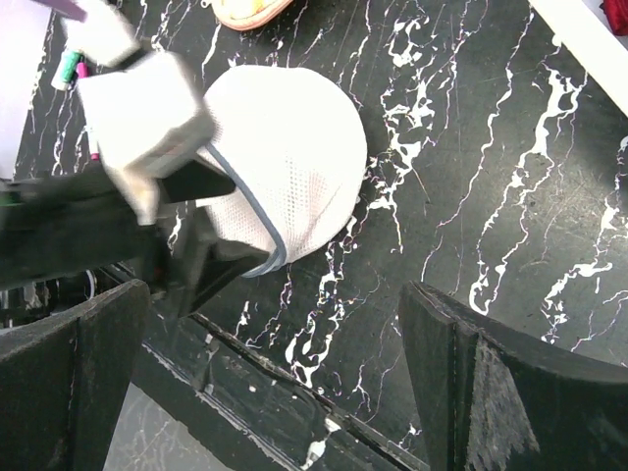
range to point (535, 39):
330 mm
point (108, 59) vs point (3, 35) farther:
point (3, 35)
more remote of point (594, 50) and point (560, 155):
point (560, 155)
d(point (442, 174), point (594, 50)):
147 mm
